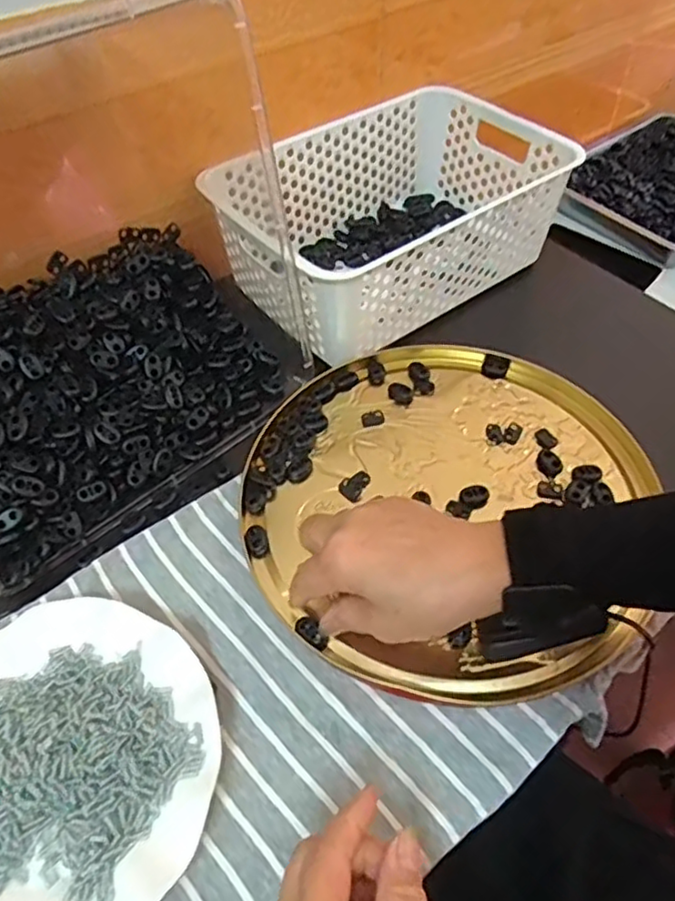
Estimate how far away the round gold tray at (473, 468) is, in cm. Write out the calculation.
Edges: (240, 493), (663, 490)
Physical size ≈ 31.2 cm
Size in pixels = √((663 - 240)² + (493 - 490)²) = 423 px
Focal length ≈ 640 px
Distance = focal length × physical size / size in pixels = 640 × 31.2 / 423 = 47.2 cm
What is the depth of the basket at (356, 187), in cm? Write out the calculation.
Edges: (235, 282), (579, 144)
Physical size ≈ 35.0 cm
Size in pixels = √((579 - 235)² + (282 - 144)²) = 371 px
Distance = focal length × physical size / size in pixels = 640 × 35.0 / 371 = 60.4 cm
